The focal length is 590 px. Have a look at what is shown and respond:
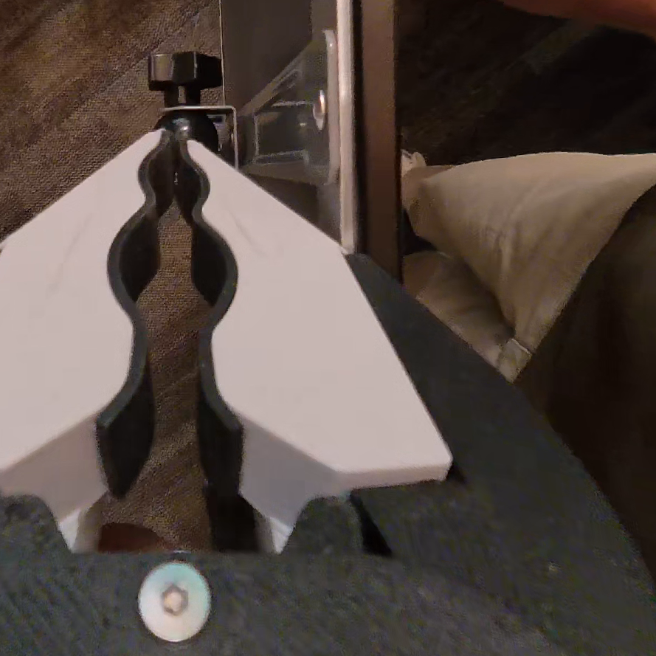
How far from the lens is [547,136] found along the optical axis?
4.301 ft

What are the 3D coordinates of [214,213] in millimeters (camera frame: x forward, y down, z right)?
(102, -20, -20)

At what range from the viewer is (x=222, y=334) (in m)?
0.082

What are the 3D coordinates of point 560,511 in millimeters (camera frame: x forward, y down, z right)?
(74, 17, 22)

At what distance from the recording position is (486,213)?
0.764 meters

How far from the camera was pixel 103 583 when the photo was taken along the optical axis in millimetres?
54

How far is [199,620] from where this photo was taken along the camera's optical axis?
5.7 cm

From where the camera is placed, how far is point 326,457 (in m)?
0.072

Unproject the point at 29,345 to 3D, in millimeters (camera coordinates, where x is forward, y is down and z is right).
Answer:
(74, 2, -39)

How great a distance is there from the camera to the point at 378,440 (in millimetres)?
75

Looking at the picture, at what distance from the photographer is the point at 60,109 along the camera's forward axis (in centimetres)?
114.8

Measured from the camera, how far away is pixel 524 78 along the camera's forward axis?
127.6cm

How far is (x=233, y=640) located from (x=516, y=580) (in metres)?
0.028
